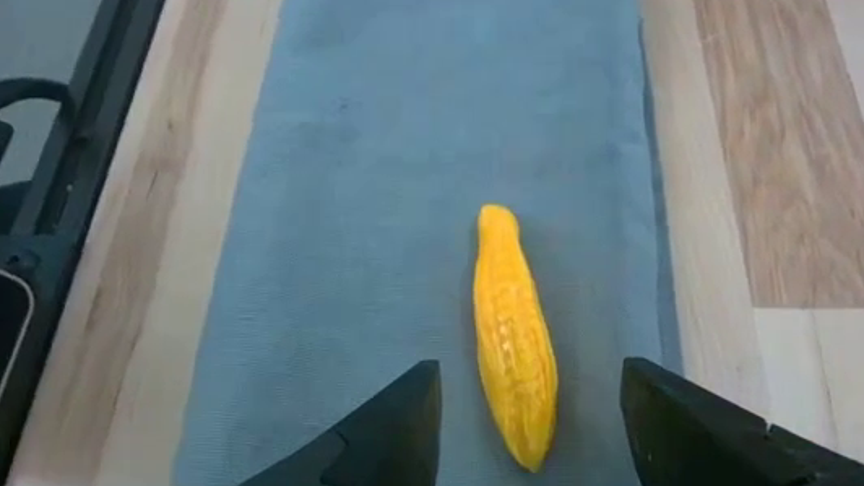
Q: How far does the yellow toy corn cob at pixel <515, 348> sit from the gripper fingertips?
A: 1.1cm
